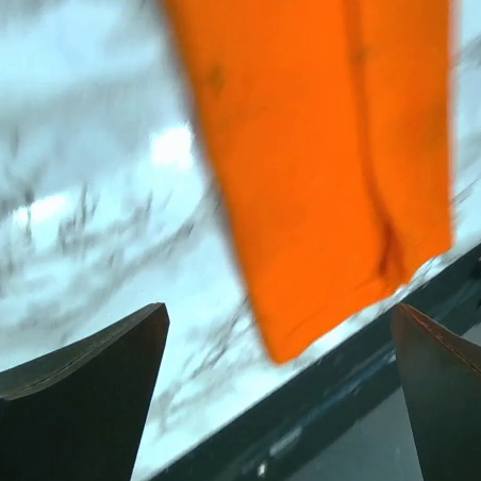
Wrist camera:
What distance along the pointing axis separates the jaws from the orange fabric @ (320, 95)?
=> 0.16 meters
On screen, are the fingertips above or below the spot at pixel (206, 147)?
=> Below
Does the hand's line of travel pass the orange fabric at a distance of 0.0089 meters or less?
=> No
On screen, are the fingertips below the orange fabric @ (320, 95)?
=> Yes
